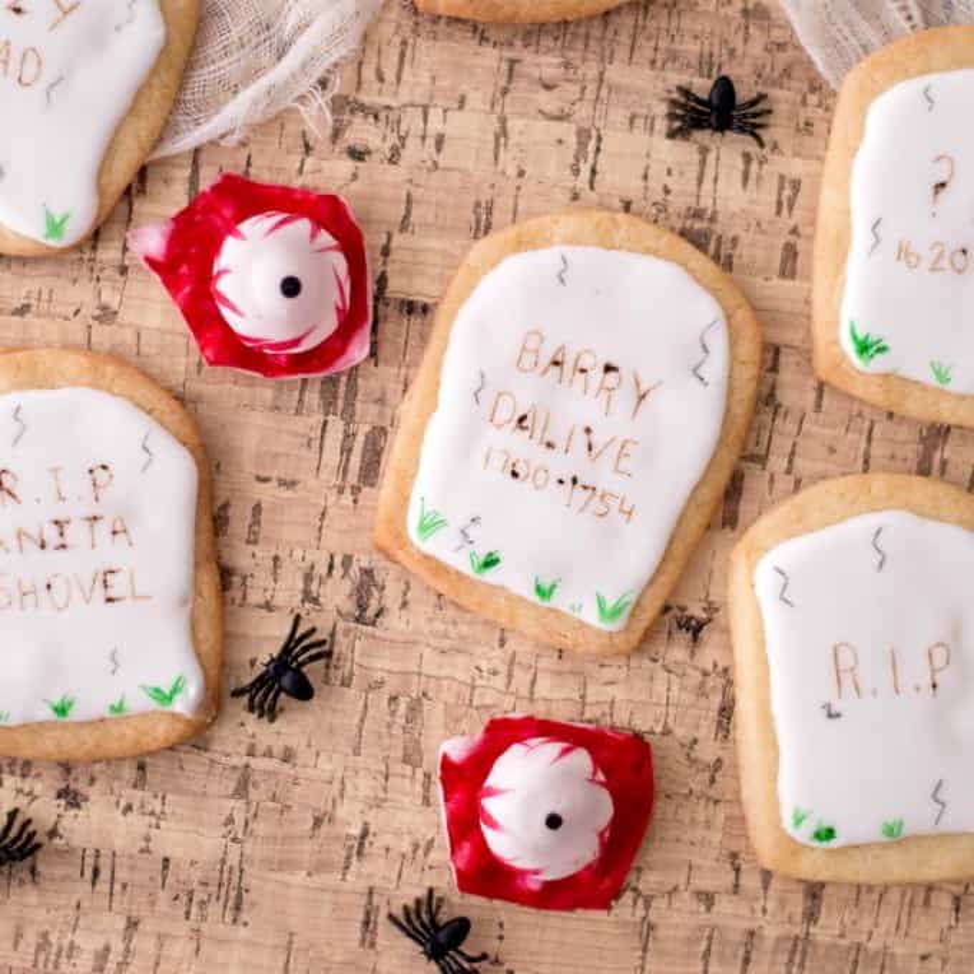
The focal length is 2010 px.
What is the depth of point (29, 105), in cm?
43.7
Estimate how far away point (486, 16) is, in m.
0.437
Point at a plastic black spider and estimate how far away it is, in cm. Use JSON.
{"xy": [716, 112], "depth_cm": 43.7}
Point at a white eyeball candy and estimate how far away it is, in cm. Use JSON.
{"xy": [281, 282], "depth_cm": 42.3}
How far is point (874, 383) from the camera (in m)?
0.436
